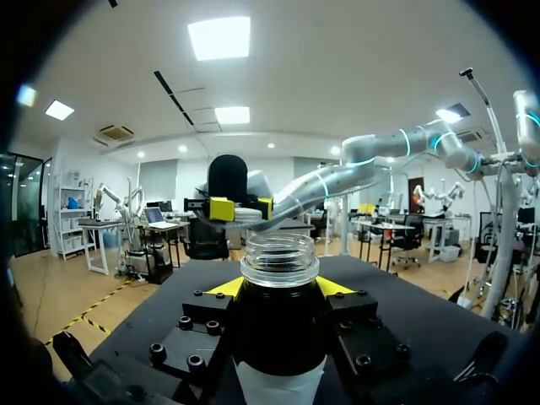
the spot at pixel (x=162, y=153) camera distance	344.3 cm
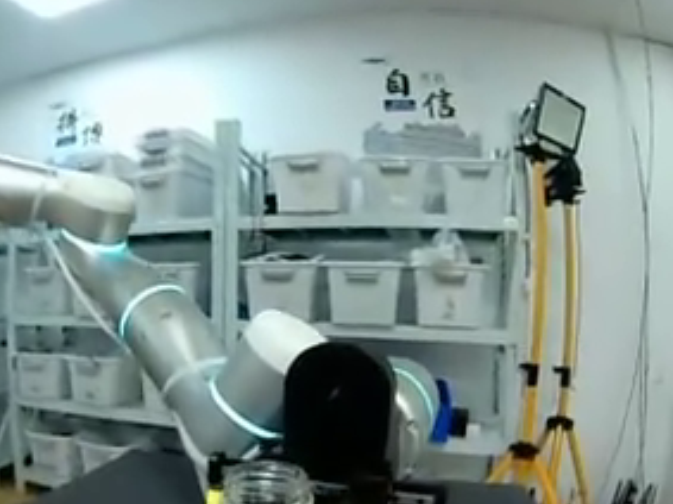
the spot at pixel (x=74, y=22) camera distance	229.9 cm
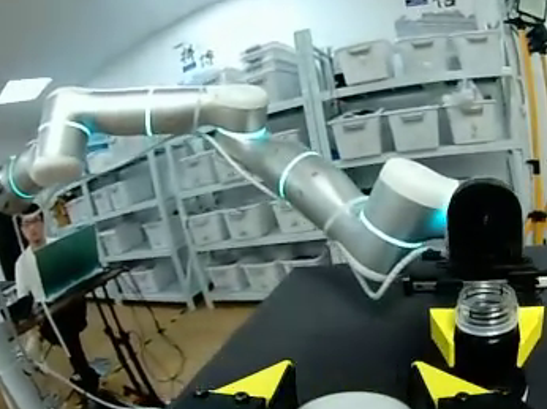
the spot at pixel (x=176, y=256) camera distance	242.0 cm
